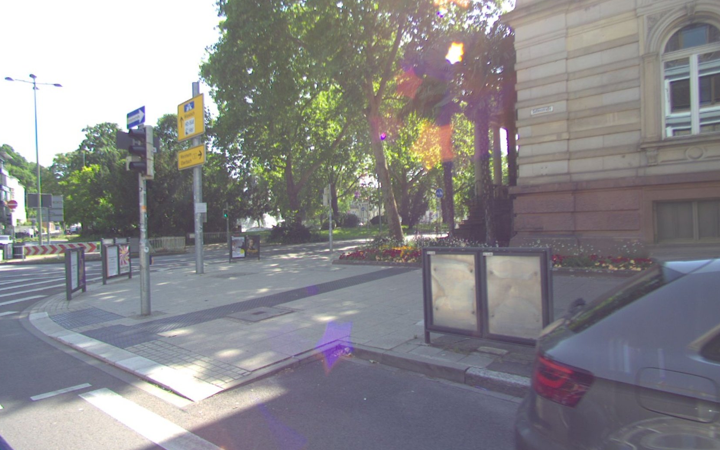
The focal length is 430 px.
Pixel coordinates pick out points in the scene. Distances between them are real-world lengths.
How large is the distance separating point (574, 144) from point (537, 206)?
1.74 meters

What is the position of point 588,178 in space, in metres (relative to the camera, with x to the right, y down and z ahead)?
(5.59, -1.12, 11.03)

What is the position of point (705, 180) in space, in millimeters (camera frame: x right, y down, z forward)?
(7250, -909, 9573)

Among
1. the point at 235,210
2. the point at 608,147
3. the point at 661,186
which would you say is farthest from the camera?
the point at 235,210

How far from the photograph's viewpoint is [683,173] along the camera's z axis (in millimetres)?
9810

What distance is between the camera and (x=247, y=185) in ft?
138

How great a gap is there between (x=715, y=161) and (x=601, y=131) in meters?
2.27

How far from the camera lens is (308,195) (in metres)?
54.0

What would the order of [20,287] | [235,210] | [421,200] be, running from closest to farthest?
[20,287] → [235,210] → [421,200]

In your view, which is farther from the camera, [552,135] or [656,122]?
[552,135]

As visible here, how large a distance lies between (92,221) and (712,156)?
61.5 meters

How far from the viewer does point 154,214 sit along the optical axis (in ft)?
111

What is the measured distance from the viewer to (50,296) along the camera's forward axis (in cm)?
1047

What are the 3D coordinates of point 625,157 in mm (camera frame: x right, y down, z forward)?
(6232, -1543, 10602)

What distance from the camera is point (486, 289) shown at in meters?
4.67

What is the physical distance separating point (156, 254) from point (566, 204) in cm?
2651

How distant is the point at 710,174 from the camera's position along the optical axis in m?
9.49

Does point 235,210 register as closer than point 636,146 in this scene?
No

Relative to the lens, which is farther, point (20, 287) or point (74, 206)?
point (74, 206)

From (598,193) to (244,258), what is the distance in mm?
13109

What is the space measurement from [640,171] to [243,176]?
32544 mm

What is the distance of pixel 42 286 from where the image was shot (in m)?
12.5

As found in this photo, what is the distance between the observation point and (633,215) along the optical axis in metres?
10.4
